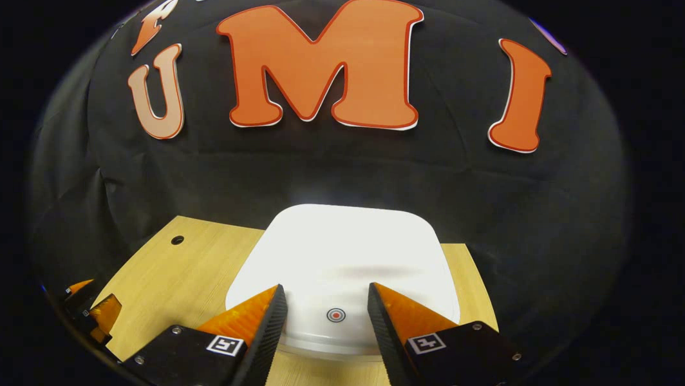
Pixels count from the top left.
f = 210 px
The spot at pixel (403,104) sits 287 millimeters from the camera.
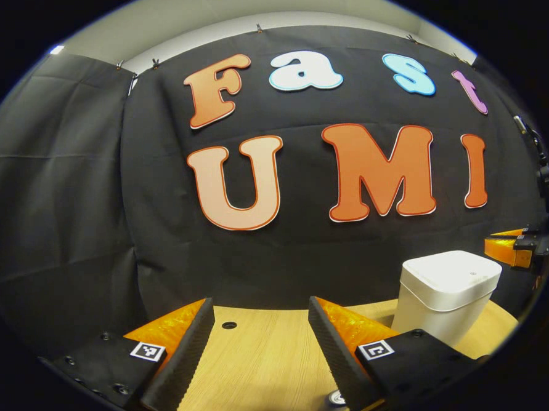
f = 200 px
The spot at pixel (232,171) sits 585 millimeters from the camera.
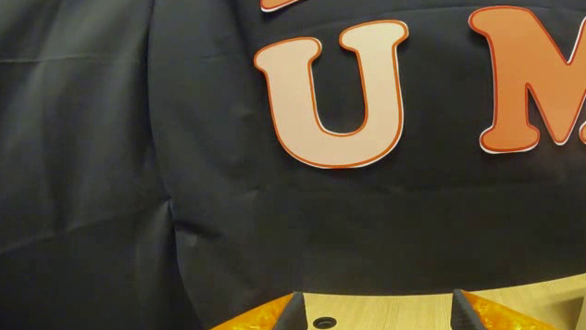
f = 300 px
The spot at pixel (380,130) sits 520 millimeters from the camera.
